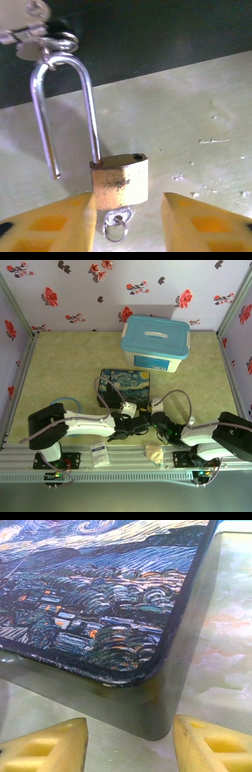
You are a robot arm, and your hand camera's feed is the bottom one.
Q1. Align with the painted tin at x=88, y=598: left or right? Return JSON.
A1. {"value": "left"}

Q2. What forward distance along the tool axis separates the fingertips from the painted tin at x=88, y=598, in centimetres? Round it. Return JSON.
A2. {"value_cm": 2}

